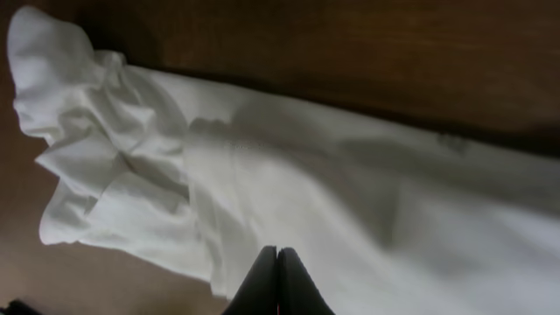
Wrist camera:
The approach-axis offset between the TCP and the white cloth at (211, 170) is 8.3 cm.
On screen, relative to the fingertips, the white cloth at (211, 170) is higher.
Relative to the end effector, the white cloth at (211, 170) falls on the left.
